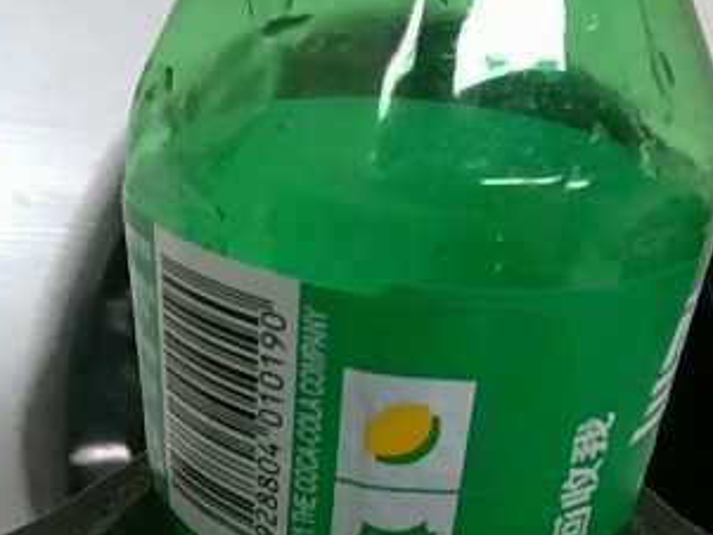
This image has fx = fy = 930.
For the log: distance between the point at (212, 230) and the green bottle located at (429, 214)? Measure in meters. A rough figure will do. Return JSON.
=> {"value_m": 0.02}
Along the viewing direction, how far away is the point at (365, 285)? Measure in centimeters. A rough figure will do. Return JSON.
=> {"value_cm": 8}
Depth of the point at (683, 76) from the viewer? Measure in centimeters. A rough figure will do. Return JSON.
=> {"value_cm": 8}
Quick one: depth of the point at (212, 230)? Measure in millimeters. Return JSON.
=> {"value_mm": 80}
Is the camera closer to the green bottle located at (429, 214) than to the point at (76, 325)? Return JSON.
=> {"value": true}
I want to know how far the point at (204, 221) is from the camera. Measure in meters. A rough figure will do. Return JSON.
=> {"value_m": 0.08}
